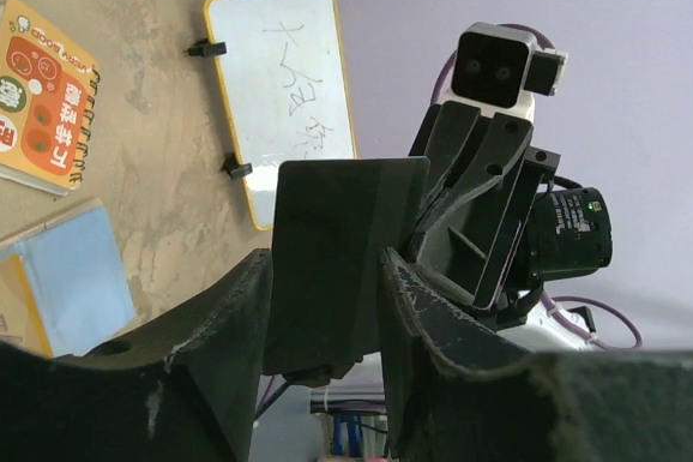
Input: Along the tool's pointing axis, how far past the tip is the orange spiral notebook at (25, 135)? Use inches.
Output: 5.2 in.
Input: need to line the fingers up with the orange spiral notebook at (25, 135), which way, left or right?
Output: Left.
